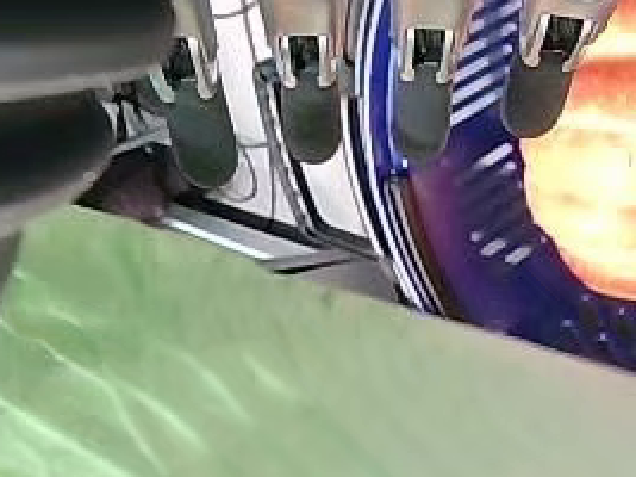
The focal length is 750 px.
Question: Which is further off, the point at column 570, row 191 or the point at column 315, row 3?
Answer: The point at column 570, row 191.

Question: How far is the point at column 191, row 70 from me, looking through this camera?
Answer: ~17.5cm.

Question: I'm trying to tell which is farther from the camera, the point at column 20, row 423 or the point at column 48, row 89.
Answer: The point at column 20, row 423.

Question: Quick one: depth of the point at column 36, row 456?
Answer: ~12.5cm.

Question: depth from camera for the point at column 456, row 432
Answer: ~14.0cm.

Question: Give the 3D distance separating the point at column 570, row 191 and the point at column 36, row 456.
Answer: ~36.0cm.

